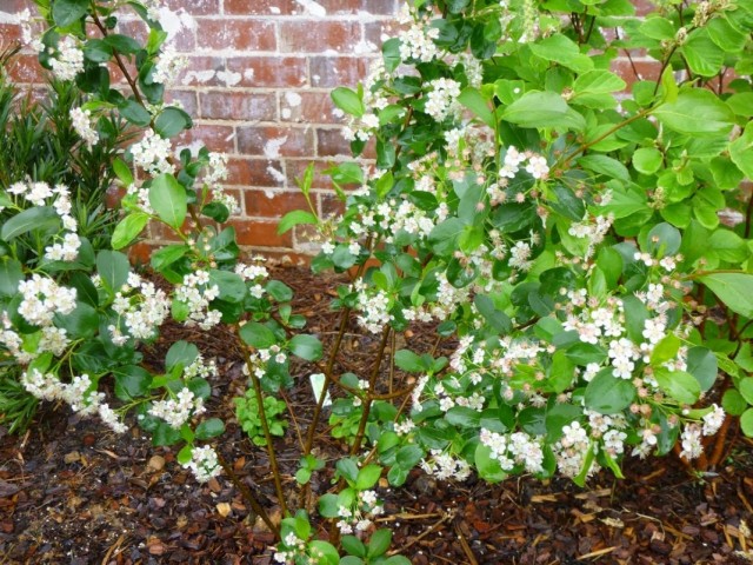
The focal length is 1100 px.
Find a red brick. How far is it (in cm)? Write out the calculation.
Position in the image: (270, 71)
Endpoints: (227, 68), (307, 72)
Span in the image = sqrt((307 - 227)^2 + (72 - 68)^2) = 80 px
True span ≈ 19.3 cm
Distance from the camera = focal length * true span / span in the image = 1100 * 19.3 / 80 = 265.4 cm
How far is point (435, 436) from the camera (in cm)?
170.4
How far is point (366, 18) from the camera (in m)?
2.548
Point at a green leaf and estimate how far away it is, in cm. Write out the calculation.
Position in the image: (542, 112)
Endpoints: (506, 107), (582, 117)
Span in the image = sqrt((582 - 506)^2 + (117 - 107)^2) = 77 px
True span ≈ 9.6 cm
Distance from the camera = focal length * true span / span in the image = 1100 * 9.6 / 77 = 137.1 cm
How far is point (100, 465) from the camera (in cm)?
220.6
